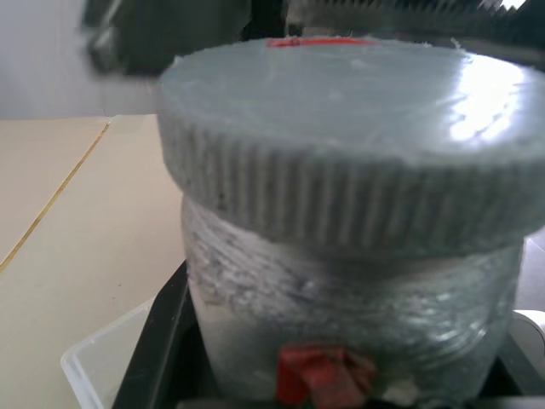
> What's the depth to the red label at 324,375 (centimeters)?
5.5cm
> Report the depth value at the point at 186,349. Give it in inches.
2.5in
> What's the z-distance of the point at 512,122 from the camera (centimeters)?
4.9cm
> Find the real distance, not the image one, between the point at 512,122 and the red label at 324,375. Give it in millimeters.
49mm
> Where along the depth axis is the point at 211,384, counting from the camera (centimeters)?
6.3cm
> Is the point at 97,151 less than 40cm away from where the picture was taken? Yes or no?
no
